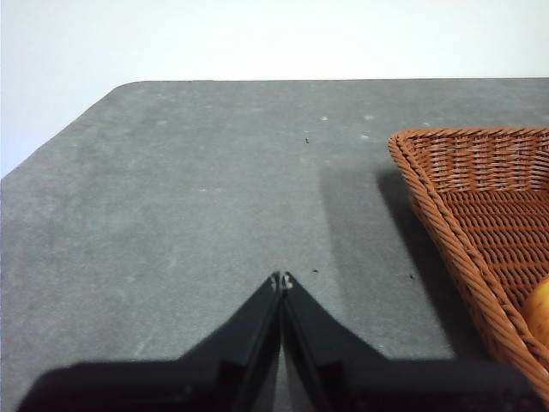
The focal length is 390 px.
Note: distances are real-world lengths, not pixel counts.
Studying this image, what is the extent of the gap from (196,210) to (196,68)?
16.84 inches

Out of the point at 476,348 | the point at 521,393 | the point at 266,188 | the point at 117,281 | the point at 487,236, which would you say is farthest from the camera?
the point at 266,188

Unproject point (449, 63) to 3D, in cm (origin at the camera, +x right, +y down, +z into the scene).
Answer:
(30.9, -26.5, 72.2)

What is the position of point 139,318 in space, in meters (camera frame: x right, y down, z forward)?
(-0.096, 0.076, 0.265)

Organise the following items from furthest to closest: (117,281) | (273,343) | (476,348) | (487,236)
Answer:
1. (487,236)
2. (117,281)
3. (476,348)
4. (273,343)

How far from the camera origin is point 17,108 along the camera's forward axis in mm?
733

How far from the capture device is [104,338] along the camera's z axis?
0.252 meters

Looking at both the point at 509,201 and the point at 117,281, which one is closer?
the point at 117,281

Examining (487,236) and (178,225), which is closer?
(487,236)

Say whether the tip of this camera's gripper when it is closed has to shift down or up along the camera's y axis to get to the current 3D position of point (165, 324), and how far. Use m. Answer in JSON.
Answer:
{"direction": "down", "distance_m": 0.052}

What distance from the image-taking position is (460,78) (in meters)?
0.726

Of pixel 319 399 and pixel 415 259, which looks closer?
pixel 319 399

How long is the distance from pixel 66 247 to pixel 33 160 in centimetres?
19.6

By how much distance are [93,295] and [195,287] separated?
0.073 m

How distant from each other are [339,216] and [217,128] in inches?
10.11

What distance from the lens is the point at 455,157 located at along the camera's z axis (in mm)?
375

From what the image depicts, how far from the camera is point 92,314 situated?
0.269 m

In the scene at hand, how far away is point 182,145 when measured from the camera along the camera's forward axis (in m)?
0.495

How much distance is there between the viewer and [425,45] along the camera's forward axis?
0.703m

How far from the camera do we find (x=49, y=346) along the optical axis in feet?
0.811

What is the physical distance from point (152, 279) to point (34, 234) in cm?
12.9

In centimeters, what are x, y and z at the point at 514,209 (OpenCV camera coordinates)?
(21.1, 0.2, 35.4)

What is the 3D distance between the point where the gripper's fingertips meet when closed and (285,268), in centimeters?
17.5

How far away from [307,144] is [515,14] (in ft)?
1.602

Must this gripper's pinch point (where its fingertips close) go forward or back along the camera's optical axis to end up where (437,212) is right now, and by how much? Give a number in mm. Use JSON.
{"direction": "forward", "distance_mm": 125}

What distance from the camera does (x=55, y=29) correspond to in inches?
26.16

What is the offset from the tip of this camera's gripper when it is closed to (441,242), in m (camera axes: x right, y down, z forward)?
(0.100, -0.005, 0.110)
